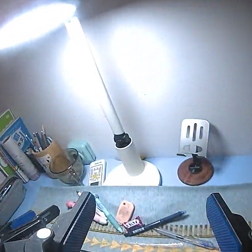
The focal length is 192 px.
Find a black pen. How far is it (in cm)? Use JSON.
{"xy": [156, 223], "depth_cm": 38.3}
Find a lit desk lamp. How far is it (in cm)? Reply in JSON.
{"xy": [128, 163], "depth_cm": 47.5}
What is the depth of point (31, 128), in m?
0.613
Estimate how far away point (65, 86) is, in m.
0.463
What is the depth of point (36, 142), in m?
0.548
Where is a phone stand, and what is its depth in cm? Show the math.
Location: (194, 150)
Opposite edges: (194, 118), (195, 185)
Apparent size = √((195 − 194)² + (185 − 118)²) = 67 px
True size ≈ 15.9 cm
Depth = focal length × true size / apparent size = 192 × 15.9 / 67 = 45.6 cm
